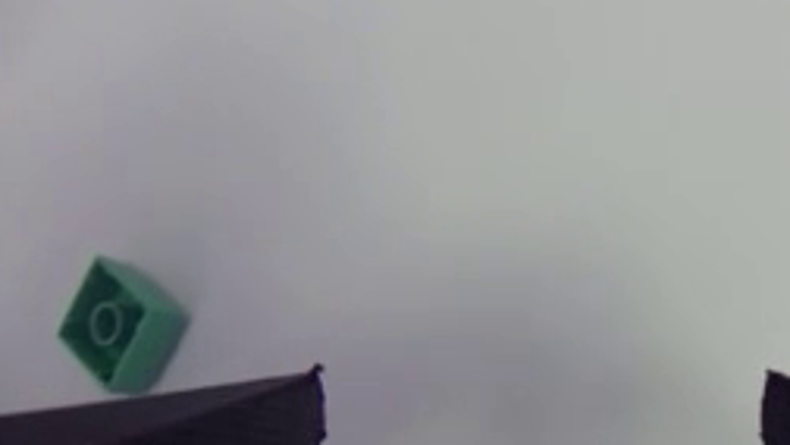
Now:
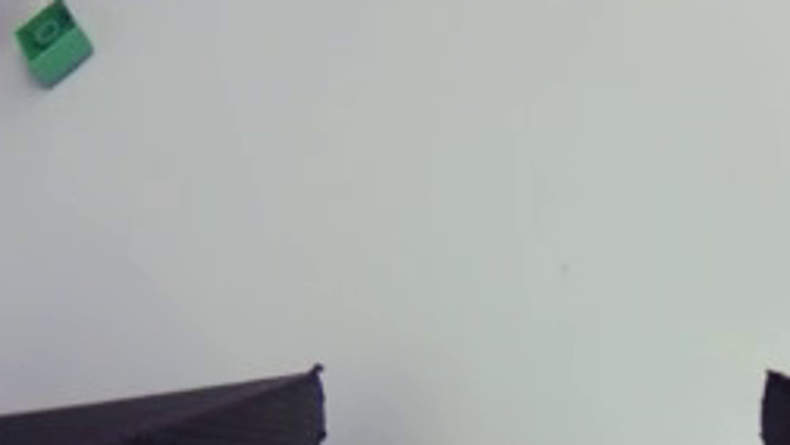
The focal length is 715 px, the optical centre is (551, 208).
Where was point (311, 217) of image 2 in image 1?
[630, 160]
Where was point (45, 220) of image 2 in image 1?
[244, 107]
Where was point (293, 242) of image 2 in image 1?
[600, 191]
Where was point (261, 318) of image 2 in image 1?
[545, 290]
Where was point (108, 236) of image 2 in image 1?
[332, 141]
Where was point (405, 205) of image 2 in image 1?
[760, 164]
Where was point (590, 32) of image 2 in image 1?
out of view
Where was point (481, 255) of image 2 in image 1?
out of view
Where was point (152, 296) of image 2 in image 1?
[389, 233]
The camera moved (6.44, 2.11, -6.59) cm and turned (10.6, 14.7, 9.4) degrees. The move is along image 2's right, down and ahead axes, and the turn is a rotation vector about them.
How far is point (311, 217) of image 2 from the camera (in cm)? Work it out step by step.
Same point in image 1: (630, 160)
Lens distortion: too large to triangulate
Estimated depth ≈ 26.7 cm
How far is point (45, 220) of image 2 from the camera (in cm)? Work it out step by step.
Same point in image 1: (244, 107)
Lens distortion: too large to triangulate
Estimated depth ≈ 25.7 cm
